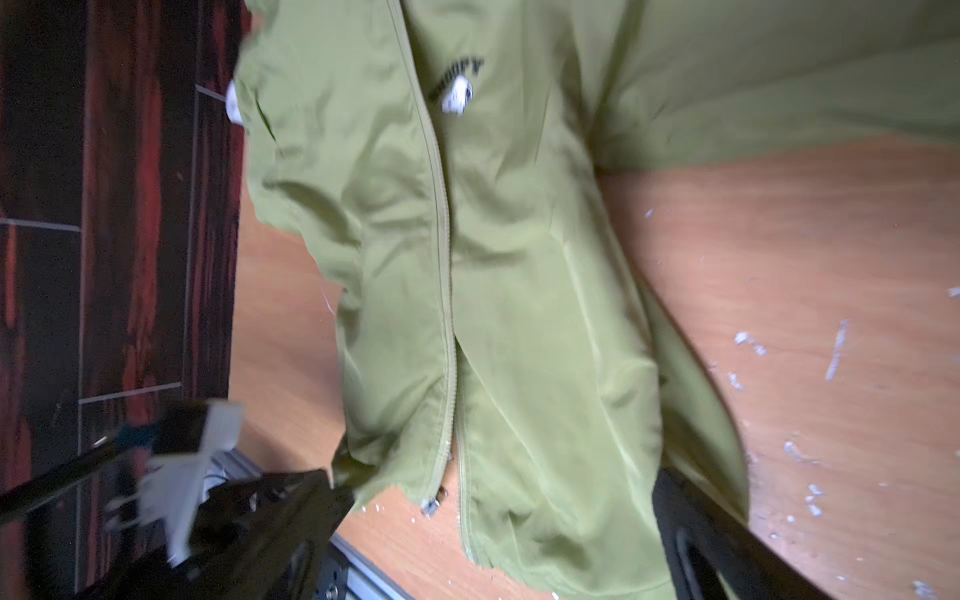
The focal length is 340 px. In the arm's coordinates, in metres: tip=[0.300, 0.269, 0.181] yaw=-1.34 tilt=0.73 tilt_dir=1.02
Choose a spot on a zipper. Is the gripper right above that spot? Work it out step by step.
Zipper: at (444, 260)
Going straight down, the gripper lands at: (603, 387)
Offset right in the image ≈ -0.121 m
Offset up in the image ≈ 0.082 m
Image right, in the arm's axes = (cos(yaw), sin(yaw)) = (cos(-1.34), sin(-1.34)) = (0.229, -0.973)
Image up, in the arm's axes = (-sin(yaw), cos(yaw)) = (0.973, 0.229)
Move = offset right · image right + offset up · image up = -0.121 · (0.229, -0.973) + 0.082 · (0.973, 0.229) = (0.052, 0.137) m
Target = tip + move = (0.300, 0.269) + (0.052, 0.137) = (0.352, 0.406) m
Distance to move = √(0.052² + 0.137²) = 0.147 m
Lined up (within 0.02 m)? 0.147 ≥ 0.02, so no
